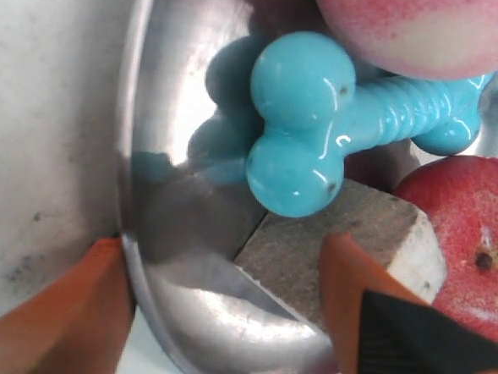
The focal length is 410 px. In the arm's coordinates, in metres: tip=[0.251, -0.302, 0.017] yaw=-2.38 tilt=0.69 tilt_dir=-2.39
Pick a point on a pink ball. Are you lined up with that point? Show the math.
Pink ball: at (418, 22)
Going straight down, the gripper lands at: (202, 242)
Error right in the picture: about 0.032 m
Error up in the picture: about 0.066 m
Picture right, in the arm's axes = (cos(yaw), sin(yaw)) = (cos(-2.38), sin(-2.38)) = (-0.724, -0.690)
Picture up, in the arm's axes = (-sin(yaw), cos(yaw)) = (0.690, -0.724)
Move = error right * picture right + error up * picture up = 0.032 * (-0.724, -0.690) + 0.066 * (0.690, -0.724) = (0.022, -0.070) m
New position = tip + move = (0.251, -0.302) + (0.022, -0.070) = (0.273, -0.372) m
Length of the move = sqrt(0.022^2 + (-0.070)^2) = 0.073 m
Lined up (within 0.02 m)? 0.073 >= 0.02, so no
